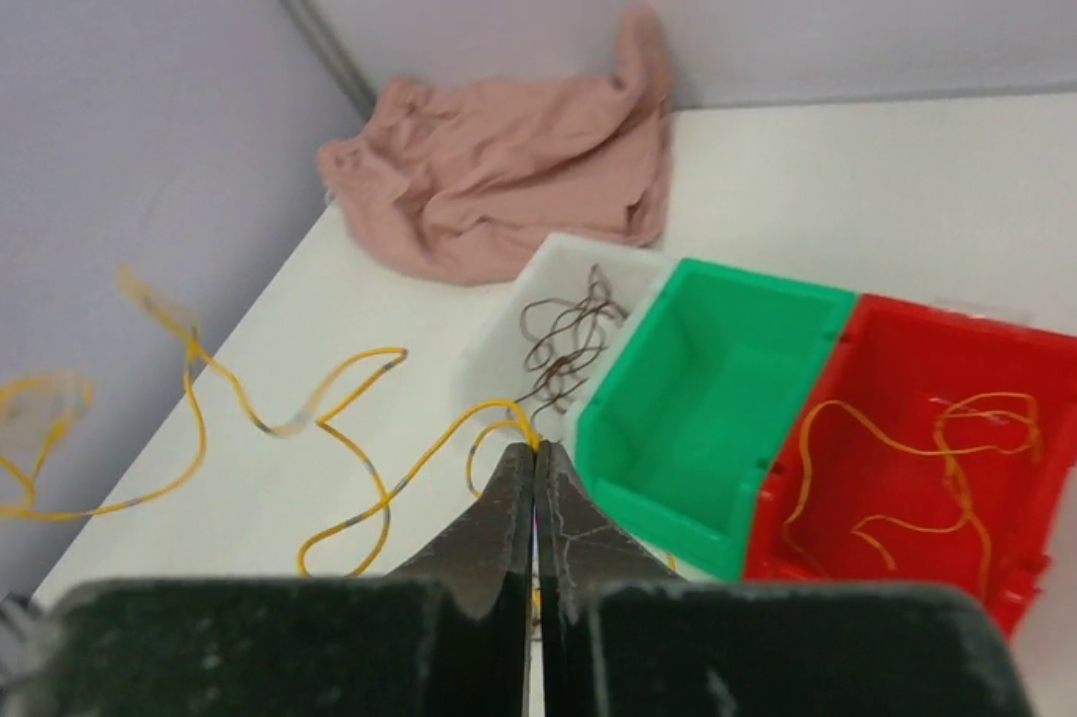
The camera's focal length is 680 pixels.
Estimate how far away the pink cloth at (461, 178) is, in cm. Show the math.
Actual span ≈ 36.5 cm
Edge pixels: (346, 213), (667, 117)
Span in the image = √((667 − 346)² + (213 − 117)²) = 335 px
Depth = focal length × actual span ÷ span in the image = 680 × 36.5 ÷ 335 = 74.1 cm
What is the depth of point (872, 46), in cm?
58.2
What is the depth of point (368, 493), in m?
0.572
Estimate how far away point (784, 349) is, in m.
0.465
